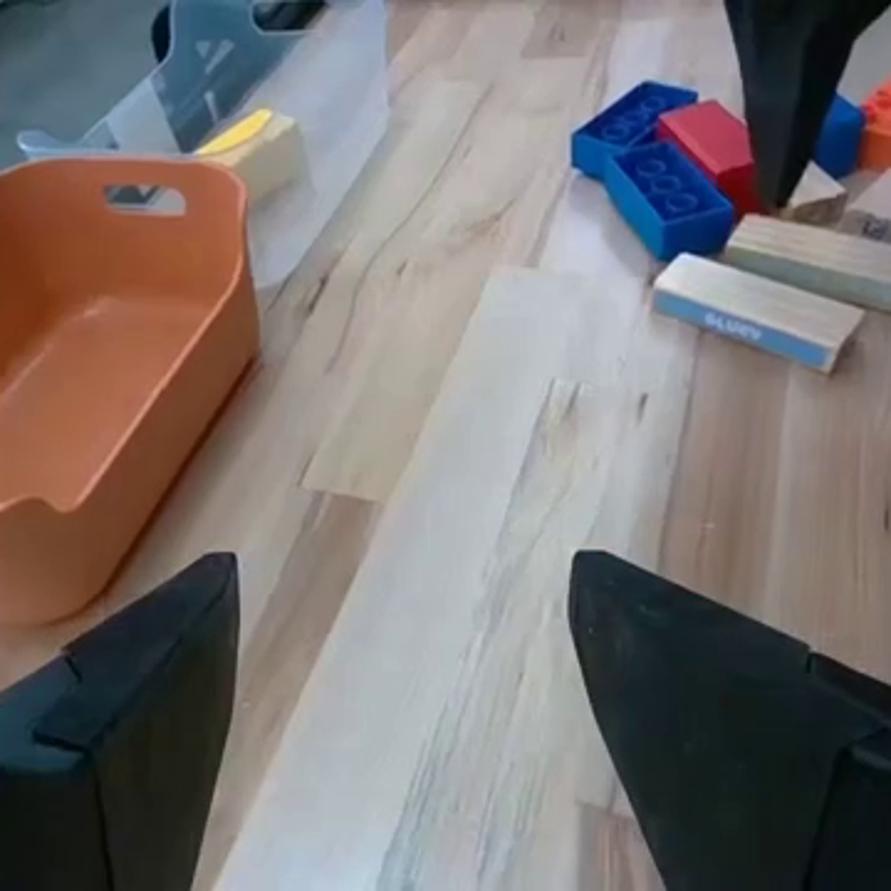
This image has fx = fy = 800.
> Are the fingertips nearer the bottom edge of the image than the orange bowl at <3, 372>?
yes
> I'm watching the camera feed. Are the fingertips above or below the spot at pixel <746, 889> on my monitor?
above
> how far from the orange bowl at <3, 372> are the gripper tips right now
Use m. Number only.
0.334
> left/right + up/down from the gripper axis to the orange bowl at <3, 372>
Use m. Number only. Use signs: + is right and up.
[-0.171, -0.041]
